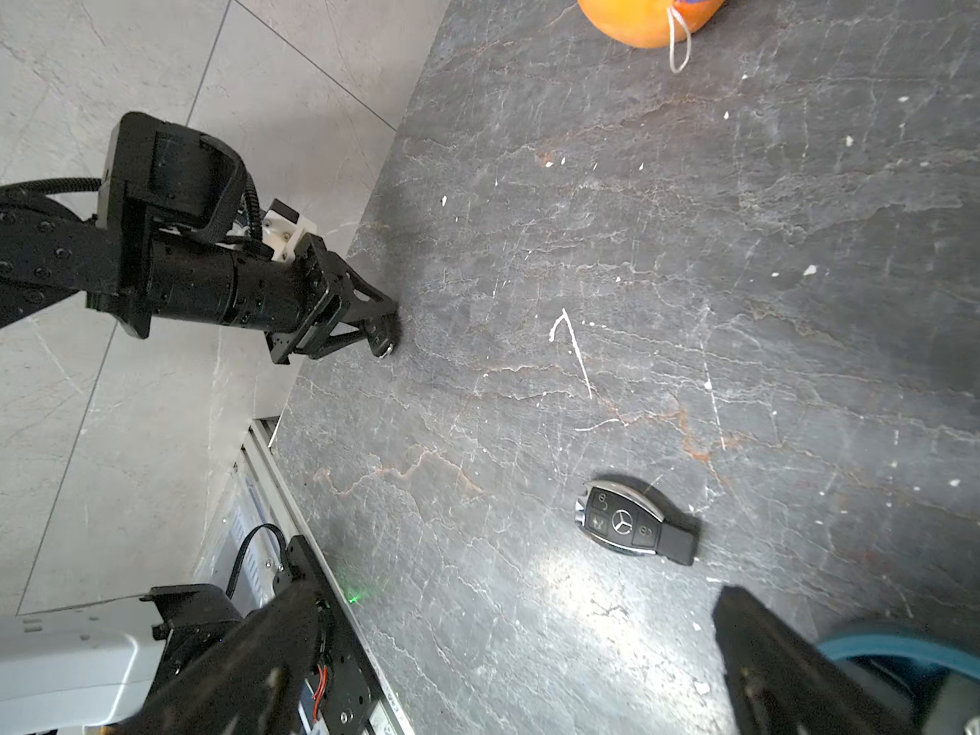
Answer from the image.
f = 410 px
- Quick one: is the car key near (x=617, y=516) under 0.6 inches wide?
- Nope
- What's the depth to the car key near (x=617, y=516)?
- 25 centimetres
